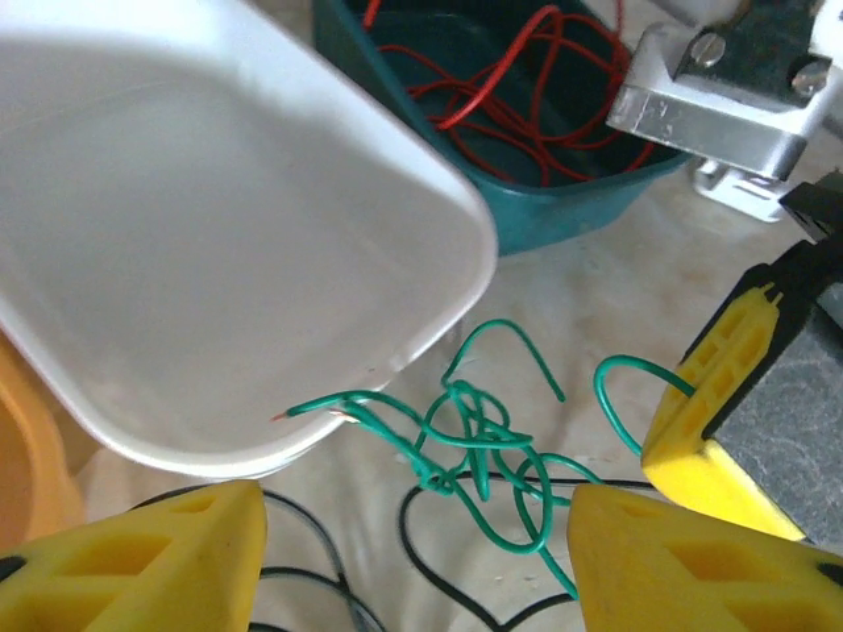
- Q: how far are the fingertips from the white tray at (235, 244) in m?
= 0.19
- How far ahead of your fingertips is the dark teal tray at (461, 33), counting only the way the gripper faces in m?
= 0.38
- To point my fingers straight at the dark teal tray at (461, 33), up or down in my image?
= up
- How much left-right adjustment before the fingers are lined up with the dark teal tray at (461, 33) in m?
= right by 0.03
